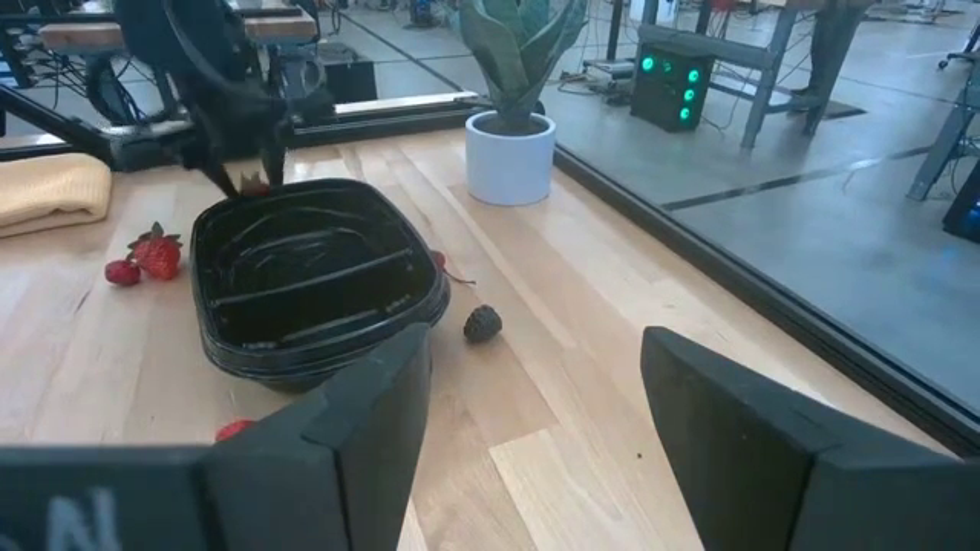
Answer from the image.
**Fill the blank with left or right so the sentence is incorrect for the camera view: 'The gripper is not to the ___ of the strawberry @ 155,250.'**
right

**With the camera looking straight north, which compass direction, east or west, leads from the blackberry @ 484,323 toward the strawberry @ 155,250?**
west

